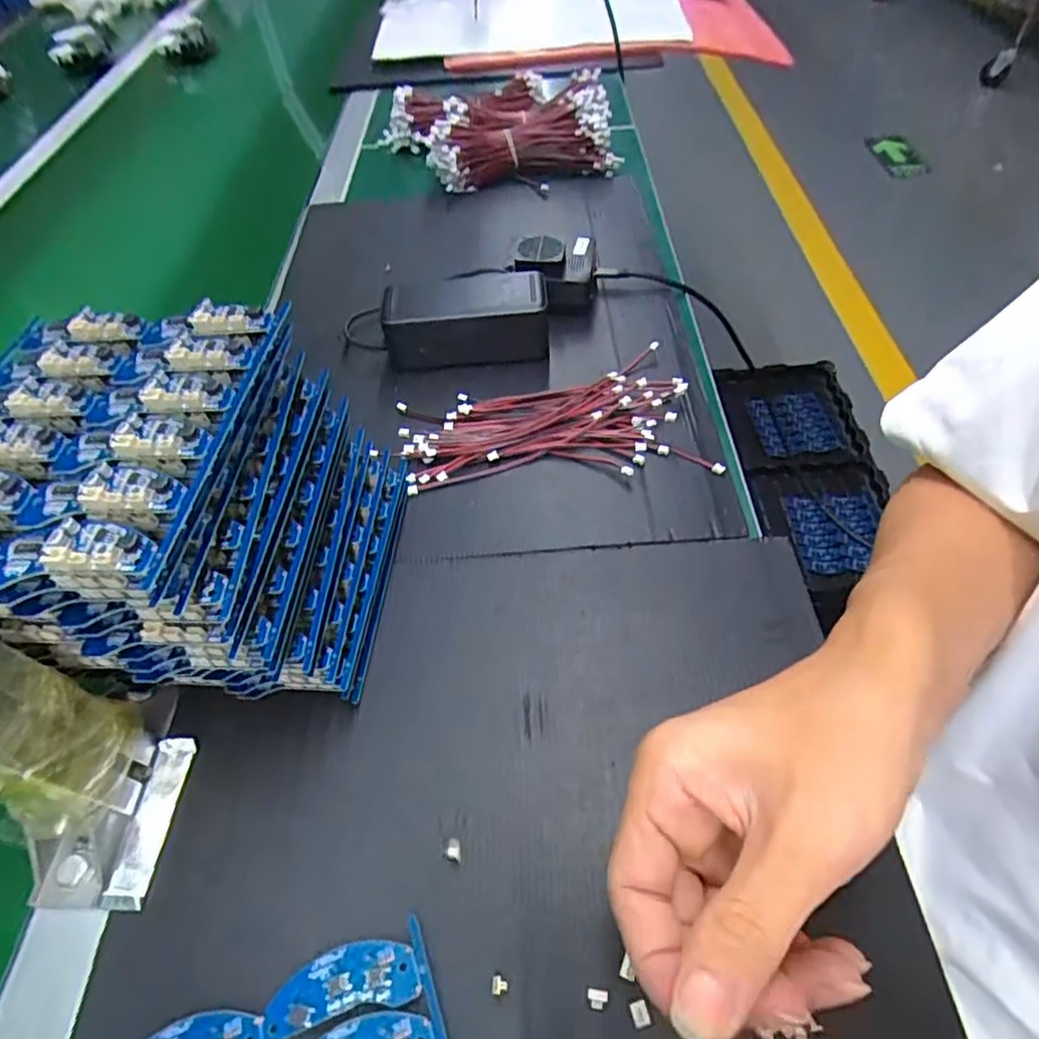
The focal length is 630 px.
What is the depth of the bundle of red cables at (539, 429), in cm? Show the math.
Opposite edges: (406, 489), (725, 465)
Physical size ≈ 23.4 cm
Apparent size = √((725 - 406)² + (489 - 465)²) = 320 px
Depth = focal length · physical size / apparent size = 630 · 23.4 / 320 = 46.1 cm
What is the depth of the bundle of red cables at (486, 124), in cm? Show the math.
Opposite edges: (380, 143), (611, 115)
Physical size ≈ 26.8 cm
Apparent size = √((611 - 380)² + (143 - 115)²) = 233 px
Depth = focal length · physical size / apparent size = 630 · 26.8 / 233 = 72.5 cm
